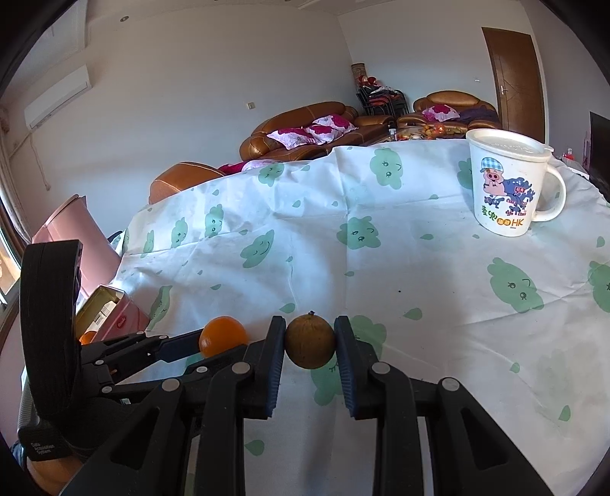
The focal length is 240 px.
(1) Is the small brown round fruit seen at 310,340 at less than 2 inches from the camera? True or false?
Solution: False
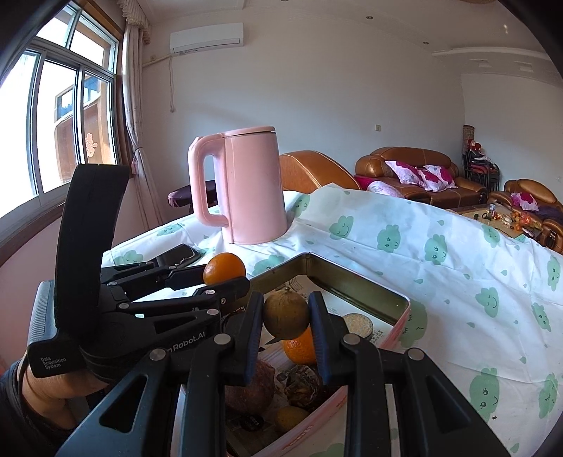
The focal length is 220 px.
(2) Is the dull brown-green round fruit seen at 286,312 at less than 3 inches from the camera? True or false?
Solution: False
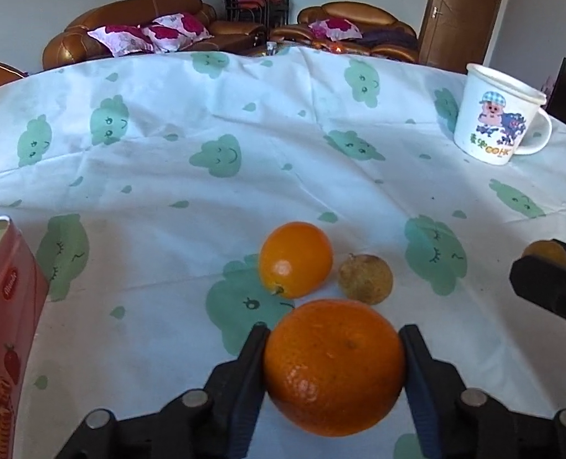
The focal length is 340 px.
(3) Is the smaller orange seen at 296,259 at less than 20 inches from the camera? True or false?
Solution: True
